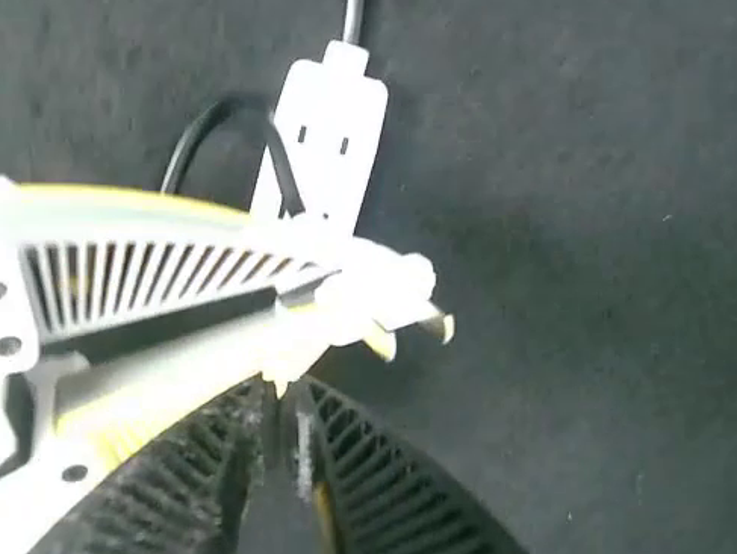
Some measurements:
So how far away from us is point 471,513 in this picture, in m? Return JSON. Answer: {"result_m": 0.094}
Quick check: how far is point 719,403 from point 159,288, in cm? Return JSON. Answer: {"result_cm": 19.8}
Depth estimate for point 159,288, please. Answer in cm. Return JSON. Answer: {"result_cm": 12.3}
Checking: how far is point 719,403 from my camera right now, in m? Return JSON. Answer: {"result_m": 0.238}
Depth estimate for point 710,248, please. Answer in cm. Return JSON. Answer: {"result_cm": 22.2}
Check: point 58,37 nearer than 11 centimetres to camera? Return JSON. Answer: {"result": false}
